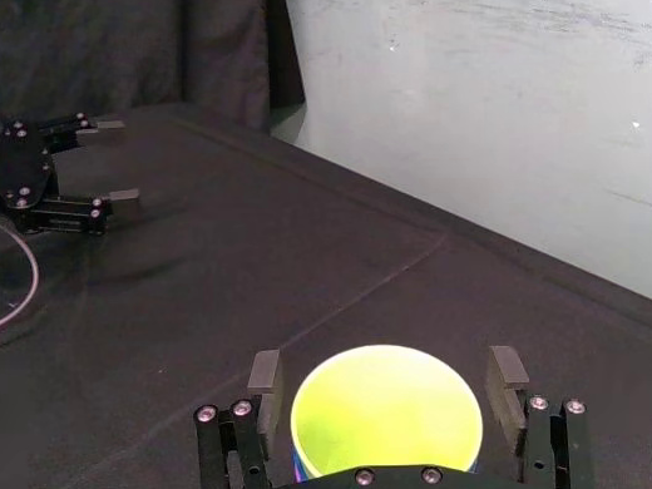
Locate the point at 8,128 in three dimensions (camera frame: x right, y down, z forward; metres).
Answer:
(-0.221, -0.081, 0.358)

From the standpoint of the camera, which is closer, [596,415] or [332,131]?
[596,415]

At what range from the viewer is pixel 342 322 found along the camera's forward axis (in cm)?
35.6

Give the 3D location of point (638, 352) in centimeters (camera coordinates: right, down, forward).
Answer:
(21.0, 7.3, 31.5)

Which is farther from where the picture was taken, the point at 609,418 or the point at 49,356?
the point at 49,356

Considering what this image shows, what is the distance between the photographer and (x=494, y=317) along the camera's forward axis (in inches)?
13.90

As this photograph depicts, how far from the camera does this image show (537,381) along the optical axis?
0.988 feet

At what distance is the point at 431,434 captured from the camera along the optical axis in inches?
7.46

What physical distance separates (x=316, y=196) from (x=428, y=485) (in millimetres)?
427

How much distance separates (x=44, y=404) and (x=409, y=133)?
69.6 cm

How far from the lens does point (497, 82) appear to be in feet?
2.25

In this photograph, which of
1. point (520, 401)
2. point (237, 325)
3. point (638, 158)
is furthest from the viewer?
point (638, 158)

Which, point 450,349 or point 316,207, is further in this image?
point 316,207

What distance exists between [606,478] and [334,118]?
2.818 feet

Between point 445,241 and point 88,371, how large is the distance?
29.9 centimetres

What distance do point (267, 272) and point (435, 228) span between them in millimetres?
163

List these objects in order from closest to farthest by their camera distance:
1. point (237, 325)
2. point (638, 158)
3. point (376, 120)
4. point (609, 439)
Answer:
1. point (609, 439)
2. point (237, 325)
3. point (638, 158)
4. point (376, 120)

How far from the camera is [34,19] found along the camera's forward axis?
0.68 m

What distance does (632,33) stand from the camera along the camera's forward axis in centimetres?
53.3

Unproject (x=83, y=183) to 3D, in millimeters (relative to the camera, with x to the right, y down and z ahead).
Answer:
(-273, -68, 573)

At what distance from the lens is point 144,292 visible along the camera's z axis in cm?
39.7

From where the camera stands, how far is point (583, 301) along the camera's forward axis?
36.3 cm

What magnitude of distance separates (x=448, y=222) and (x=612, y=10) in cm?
32.5
